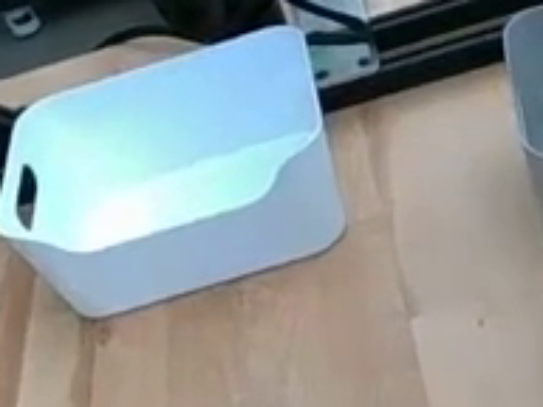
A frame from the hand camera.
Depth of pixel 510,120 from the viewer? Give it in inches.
23.3 inches or so.

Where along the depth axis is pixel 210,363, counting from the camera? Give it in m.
Approximately 0.519 meters.

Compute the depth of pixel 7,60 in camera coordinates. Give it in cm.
Roughly 278.9 centimeters from the viewpoint.

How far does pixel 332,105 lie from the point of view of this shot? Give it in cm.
Pixel 332,105 sits about 65.9 centimeters away.

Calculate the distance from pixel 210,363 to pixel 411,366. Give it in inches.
It's about 4.6 inches.

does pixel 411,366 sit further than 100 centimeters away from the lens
No.

